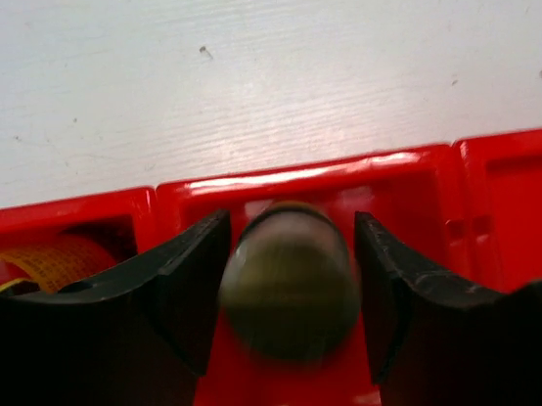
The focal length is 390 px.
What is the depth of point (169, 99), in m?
0.23
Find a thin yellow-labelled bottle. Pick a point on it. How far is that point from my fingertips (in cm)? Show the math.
Where the fingertips would meet: pixel (290, 218), depth ≈ 14.9 cm
Thin yellow-labelled bottle: pixel (290, 291), depth ≈ 8.8 cm
Ahead = object depth - fingertip depth = 8.8 - 14.9 = -6.1 cm
Right of the fingertips ≈ 0.2 cm
Down from the fingertips ≈ 1.0 cm
Straight-line distance = √(ahead² + right² + down²) = √((-6.1)² + 0.2² + 1.0²) = 6.2 cm
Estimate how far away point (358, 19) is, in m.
0.23
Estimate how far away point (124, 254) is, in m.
0.19
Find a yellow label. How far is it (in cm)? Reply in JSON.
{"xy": [49, 264], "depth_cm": 14.2}
